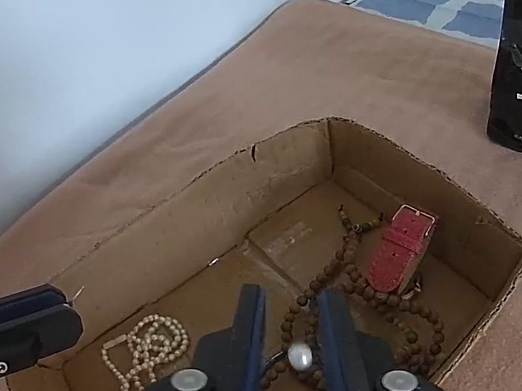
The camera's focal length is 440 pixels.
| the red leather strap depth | 216 millimeters |
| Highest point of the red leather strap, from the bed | 64 millimeters |
